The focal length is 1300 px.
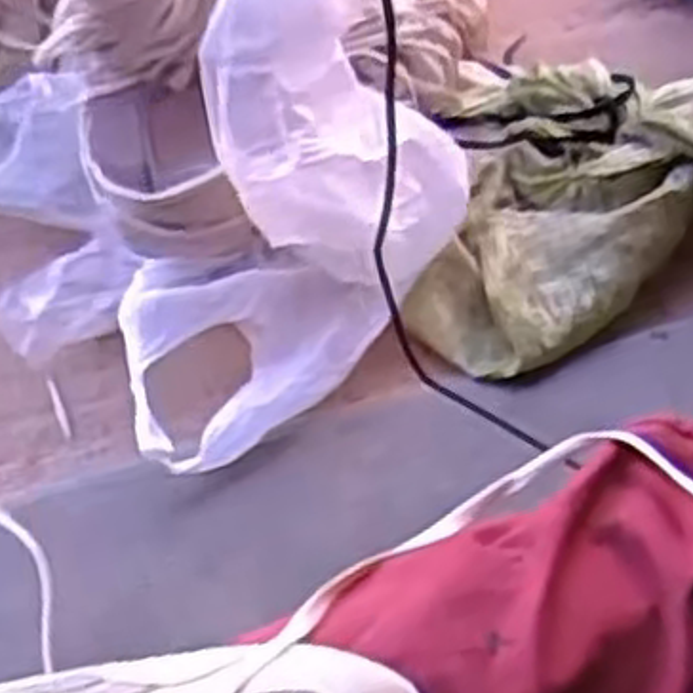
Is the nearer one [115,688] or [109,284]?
[115,688]

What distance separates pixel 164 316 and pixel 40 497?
0.168 meters

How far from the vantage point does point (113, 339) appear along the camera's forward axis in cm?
109.0

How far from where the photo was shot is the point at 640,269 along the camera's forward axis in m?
1.016

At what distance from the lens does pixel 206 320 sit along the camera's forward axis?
1.037 metres

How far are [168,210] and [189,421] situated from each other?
16.6 centimetres

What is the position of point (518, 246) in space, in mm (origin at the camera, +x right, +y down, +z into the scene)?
(138, -80, 1042)

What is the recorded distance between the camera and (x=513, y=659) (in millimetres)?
446

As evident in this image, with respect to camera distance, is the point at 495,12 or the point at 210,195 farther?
the point at 495,12

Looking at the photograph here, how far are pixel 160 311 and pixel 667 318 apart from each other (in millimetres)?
400

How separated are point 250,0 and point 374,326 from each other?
0.883ft

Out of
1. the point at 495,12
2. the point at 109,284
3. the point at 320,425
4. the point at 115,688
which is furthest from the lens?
the point at 495,12

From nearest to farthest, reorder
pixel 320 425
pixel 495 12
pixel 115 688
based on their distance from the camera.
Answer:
pixel 115 688, pixel 320 425, pixel 495 12

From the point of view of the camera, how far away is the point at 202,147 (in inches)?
43.25

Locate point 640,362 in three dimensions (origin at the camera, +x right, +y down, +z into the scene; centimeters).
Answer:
(23.4, 1.3, 102.4)

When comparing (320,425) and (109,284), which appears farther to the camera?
(109,284)

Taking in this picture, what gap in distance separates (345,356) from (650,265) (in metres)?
0.250

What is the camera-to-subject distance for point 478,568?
477mm

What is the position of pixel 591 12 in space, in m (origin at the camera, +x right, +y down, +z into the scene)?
(0.236, -0.321, 1.266)

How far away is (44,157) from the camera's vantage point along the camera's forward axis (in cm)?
114.2

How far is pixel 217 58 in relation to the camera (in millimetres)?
965

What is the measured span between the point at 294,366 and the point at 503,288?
0.176m

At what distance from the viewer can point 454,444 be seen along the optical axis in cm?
101.2
